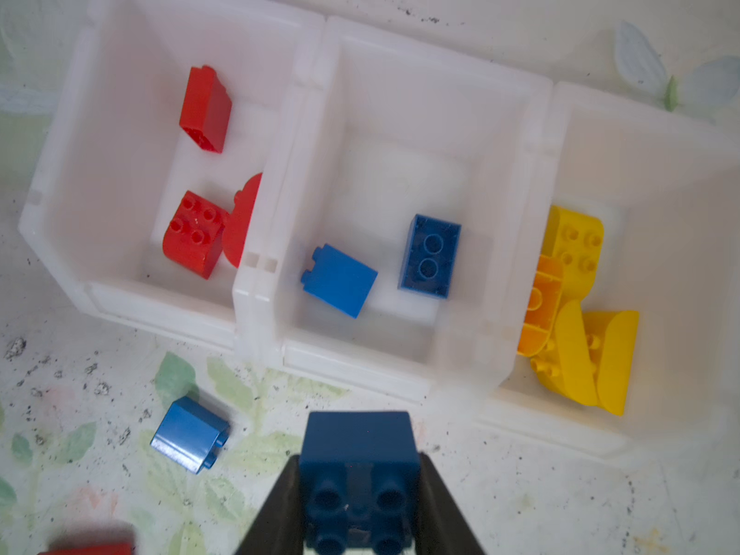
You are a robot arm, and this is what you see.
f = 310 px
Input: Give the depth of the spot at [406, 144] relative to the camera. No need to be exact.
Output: Approx. 24 centimeters.
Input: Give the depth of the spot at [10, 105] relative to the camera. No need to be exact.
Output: Approx. 23 centimeters.
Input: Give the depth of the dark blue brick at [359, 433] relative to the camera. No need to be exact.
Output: Approx. 9 centimeters.
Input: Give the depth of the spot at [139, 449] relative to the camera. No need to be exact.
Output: Approx. 22 centimeters.
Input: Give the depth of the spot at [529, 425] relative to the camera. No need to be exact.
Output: Approx. 20 centimeters.
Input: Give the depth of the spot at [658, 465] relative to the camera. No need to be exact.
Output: Approx. 24 centimeters.
